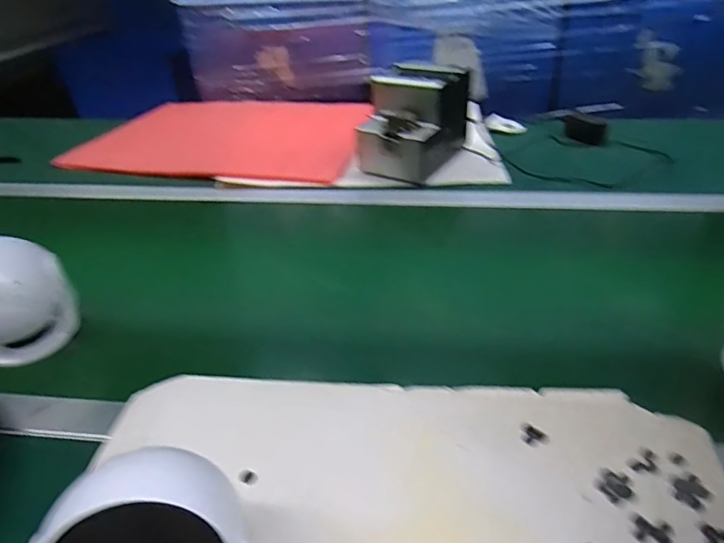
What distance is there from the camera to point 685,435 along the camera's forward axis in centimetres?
41.0

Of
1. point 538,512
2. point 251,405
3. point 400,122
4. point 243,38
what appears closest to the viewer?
point 538,512

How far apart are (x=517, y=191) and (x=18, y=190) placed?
0.851 metres

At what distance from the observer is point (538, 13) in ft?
3.389

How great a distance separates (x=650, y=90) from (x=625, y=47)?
111mm

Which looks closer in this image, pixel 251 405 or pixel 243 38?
pixel 251 405

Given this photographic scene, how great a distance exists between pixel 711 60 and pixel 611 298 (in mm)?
533

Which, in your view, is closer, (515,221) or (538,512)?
(538,512)

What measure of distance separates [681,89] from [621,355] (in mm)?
598

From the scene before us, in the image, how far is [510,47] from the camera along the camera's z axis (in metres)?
1.080

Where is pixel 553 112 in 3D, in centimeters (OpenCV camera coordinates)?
(42.7, -35.4, 112.6)

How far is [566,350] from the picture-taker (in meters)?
1.209

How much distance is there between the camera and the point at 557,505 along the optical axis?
377 millimetres

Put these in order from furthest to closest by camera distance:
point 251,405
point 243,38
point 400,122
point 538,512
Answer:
point 243,38, point 400,122, point 251,405, point 538,512

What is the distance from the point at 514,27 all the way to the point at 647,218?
0.519m

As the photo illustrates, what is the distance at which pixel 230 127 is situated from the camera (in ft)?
3.749

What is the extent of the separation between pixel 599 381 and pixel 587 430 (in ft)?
2.828

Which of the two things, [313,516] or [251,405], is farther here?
[251,405]

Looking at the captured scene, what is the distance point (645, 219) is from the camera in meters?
1.150

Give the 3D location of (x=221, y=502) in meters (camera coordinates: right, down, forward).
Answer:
(-0.080, 0.131, 0.295)

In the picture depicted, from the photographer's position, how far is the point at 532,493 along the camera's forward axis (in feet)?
1.271

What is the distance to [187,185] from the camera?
2.871ft

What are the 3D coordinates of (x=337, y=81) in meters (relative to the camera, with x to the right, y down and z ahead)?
(-0.055, -0.439, 1.173)
